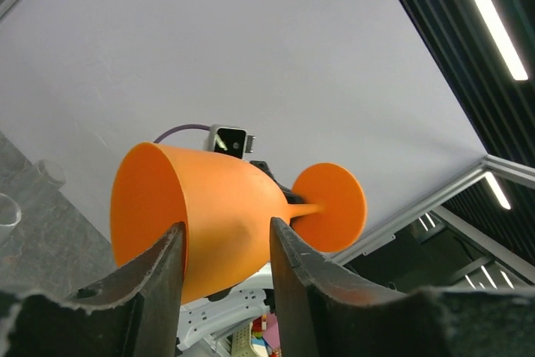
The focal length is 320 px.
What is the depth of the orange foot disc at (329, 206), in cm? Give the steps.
Actual span ≈ 7.3 cm
Edge pixels: (328, 162), (330, 251)
Span in the image = sqrt((330 - 328)^2 + (251 - 162)^2) = 89 px
Depth = focal length * actual span / span in the image = 320 * 7.3 / 89 = 26.2 cm
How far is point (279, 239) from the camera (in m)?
0.11
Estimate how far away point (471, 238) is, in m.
4.08
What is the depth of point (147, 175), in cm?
18.1
